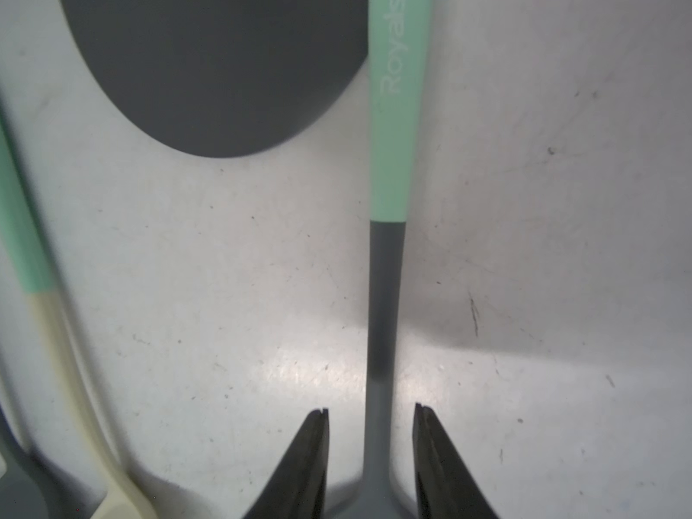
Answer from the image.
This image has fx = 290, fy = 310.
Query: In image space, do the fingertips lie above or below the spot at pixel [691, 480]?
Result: Above
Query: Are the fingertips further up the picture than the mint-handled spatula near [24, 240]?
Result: No
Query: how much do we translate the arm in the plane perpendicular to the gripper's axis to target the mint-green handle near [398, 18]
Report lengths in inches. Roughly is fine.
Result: 0 in right, 4 in up
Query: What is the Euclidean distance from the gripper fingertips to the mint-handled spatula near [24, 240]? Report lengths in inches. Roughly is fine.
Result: About 7 in
